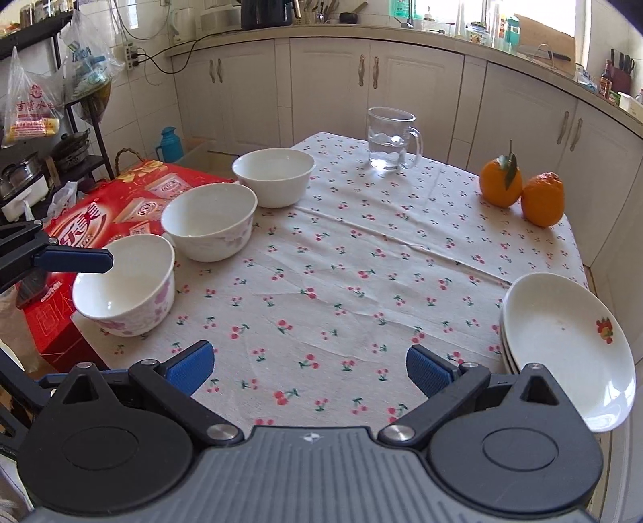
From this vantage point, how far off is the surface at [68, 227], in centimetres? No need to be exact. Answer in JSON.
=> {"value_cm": 44}
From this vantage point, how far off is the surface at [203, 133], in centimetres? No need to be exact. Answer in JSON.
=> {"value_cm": 165}
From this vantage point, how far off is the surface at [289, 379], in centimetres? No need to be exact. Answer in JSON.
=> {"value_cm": 23}
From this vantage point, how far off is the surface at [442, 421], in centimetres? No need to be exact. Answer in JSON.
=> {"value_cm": 6}
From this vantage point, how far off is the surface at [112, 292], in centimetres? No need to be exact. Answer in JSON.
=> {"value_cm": 26}
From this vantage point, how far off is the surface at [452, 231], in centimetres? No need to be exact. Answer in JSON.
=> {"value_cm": 36}
